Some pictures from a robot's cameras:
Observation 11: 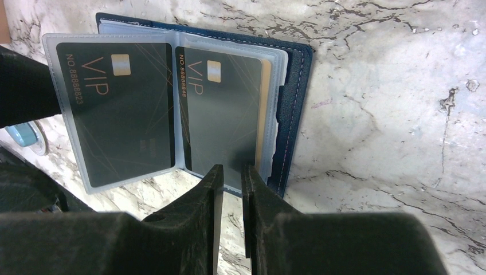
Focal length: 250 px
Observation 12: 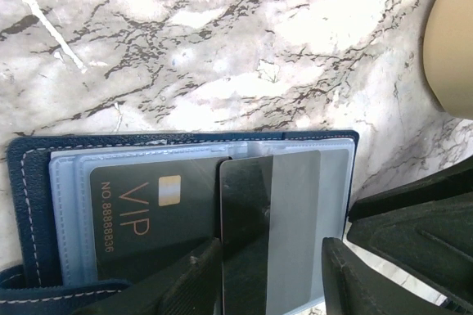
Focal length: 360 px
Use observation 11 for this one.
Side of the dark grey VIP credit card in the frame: left.
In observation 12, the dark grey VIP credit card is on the left.
